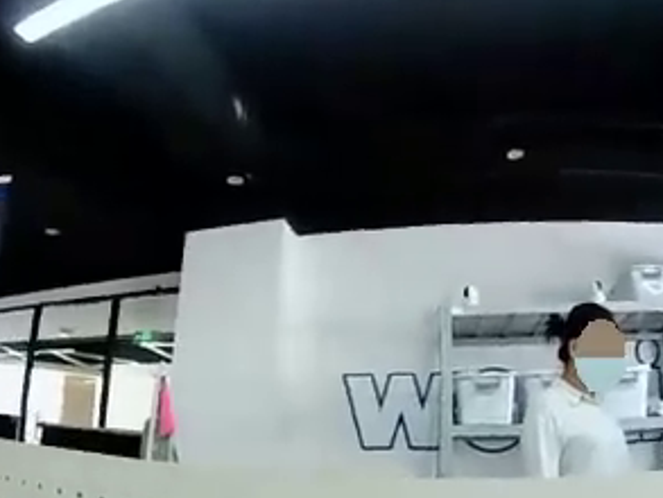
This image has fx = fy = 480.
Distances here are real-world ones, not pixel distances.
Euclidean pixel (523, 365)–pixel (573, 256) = 0.8 m.
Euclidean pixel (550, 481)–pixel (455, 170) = 2.7 m.
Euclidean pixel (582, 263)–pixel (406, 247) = 1.1 m.
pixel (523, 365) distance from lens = 2.6 m.
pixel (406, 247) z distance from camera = 3.0 m.
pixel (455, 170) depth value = 2.9 m.
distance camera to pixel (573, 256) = 2.7 m.
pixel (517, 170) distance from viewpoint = 2.8 m.
